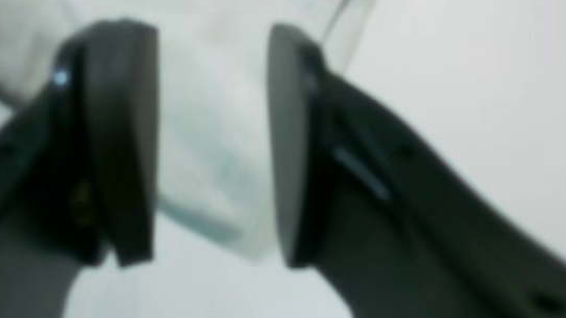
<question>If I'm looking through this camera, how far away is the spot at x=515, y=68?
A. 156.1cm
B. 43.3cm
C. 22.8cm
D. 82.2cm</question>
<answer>C.</answer>
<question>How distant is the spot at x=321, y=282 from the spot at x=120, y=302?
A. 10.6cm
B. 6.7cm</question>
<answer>B.</answer>
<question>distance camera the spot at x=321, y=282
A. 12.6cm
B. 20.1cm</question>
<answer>B.</answer>
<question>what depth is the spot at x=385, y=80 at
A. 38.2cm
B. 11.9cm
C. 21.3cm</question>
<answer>C.</answer>
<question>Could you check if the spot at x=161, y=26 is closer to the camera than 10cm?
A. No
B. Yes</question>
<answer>A.</answer>
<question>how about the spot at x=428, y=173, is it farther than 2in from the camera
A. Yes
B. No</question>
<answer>A.</answer>
